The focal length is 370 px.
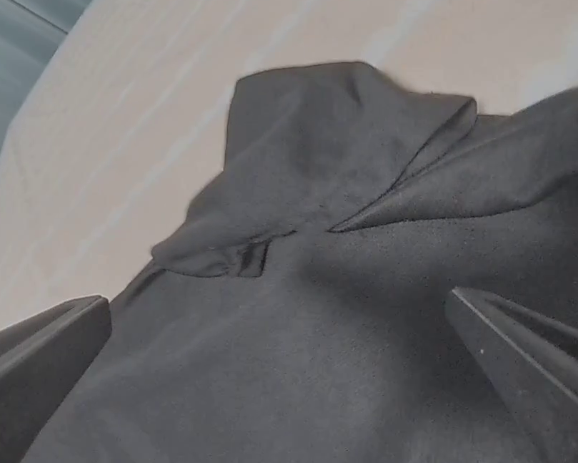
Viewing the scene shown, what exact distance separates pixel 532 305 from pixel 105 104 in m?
0.452

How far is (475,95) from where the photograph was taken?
0.413ft

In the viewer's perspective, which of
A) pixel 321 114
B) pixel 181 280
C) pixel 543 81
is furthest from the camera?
pixel 181 280

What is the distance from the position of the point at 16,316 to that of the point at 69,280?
0.562ft

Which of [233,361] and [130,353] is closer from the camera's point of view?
[233,361]

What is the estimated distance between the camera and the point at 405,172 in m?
0.133

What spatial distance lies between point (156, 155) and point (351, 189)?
17.9cm

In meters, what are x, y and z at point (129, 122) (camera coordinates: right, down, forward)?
(-0.153, -0.098, 0.323)

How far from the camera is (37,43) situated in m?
1.098

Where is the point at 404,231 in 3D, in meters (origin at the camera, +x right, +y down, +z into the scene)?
(0.041, 0.001, 0.131)

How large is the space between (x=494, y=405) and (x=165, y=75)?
0.325m

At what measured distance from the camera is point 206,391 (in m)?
0.172

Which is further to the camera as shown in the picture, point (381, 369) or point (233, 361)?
point (233, 361)

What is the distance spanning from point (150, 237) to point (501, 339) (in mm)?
213

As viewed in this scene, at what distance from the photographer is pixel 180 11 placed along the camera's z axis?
0.335 m

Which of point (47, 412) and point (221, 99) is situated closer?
point (47, 412)

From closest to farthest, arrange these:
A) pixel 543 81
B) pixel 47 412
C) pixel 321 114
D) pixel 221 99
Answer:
pixel 47 412 → pixel 543 81 → pixel 321 114 → pixel 221 99

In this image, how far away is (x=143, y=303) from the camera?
216 mm

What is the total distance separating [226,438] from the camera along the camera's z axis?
0.160 meters

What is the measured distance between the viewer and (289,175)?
15.4cm

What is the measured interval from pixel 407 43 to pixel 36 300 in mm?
424

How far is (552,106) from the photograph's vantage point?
102 mm

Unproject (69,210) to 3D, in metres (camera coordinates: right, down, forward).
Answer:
(-0.233, -0.011, 0.364)
